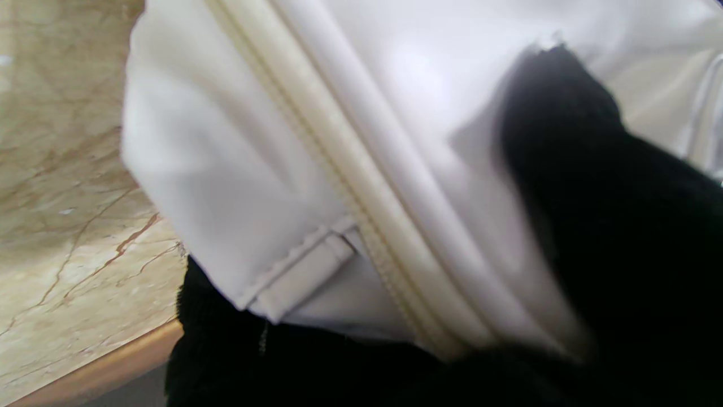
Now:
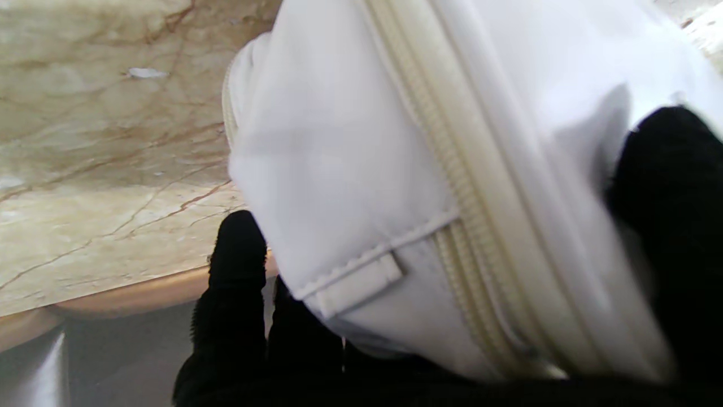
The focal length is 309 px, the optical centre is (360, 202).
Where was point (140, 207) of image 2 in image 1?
[63, 261]
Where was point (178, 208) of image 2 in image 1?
[114, 253]
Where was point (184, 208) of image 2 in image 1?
[122, 251]
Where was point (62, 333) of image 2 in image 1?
out of view
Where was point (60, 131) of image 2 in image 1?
out of view
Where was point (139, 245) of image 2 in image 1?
[84, 310]
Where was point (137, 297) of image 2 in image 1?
[107, 371]
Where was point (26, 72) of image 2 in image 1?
out of view
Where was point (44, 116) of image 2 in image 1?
out of view
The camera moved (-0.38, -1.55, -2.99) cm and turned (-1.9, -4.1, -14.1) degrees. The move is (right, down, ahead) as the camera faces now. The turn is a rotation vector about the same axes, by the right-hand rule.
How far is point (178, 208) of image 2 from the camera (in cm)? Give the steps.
In image 1: (114, 253)
Lens distortion: small
Corrected for the turn = (114, 253) rotated by (1.9, 4.1, 14.1) degrees = (145, 185)
Disparity in x = 145 - 178 = -33 px
Pixels from centre = 145 - 360 = -215 px
Depth = (focal length * move right - pixels from centre * move ahead) / disparity = (309 * (-0.38) - (-215) * (-2.99)) / (-33) = (-117.42 - 642.85) / (-33) = -760.27 / (-33) = 23.0 cm
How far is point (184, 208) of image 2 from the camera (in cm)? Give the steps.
In image 1: (122, 251)
Lens distortion: small
Corrected for the turn = (122, 251) rotated by (1.9, 4.1, 14.1) degrees = (152, 185)
Disparity in x = 152 - 184 = -32 px
Pixels from centre = 152 - 360 = -208 px
Depth = (focal length * move right - pixels from centre * move ahead) / disparity = (309 * (-0.38) - (-208) * (-2.99)) / (-32) = (-117.42 - 621.92) / (-32) = -739.34 / (-32) = 23.1 cm
